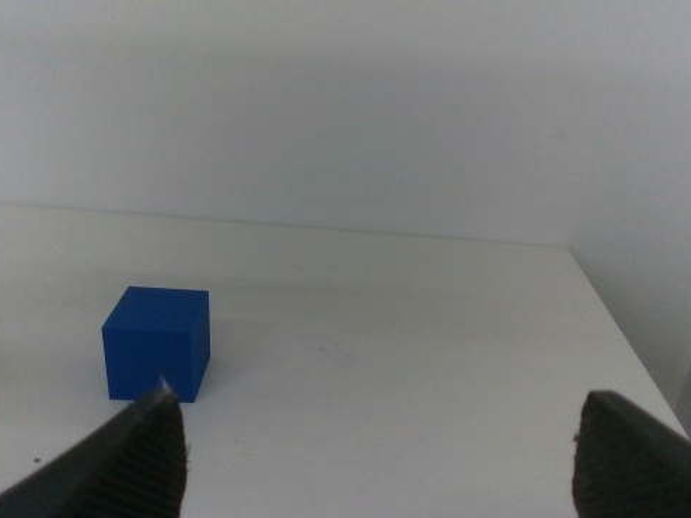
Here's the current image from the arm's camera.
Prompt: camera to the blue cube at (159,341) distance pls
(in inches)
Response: 14.6 inches.

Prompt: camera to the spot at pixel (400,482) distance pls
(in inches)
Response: 13.6 inches.

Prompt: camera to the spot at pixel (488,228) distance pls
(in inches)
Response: 25.7 inches.

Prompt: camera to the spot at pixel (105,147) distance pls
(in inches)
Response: 24.8 inches.

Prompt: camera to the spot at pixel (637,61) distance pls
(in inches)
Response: 22.9 inches.

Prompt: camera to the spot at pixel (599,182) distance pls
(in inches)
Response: 24.8 inches.

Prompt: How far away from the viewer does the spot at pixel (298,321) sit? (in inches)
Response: 19.3 inches.

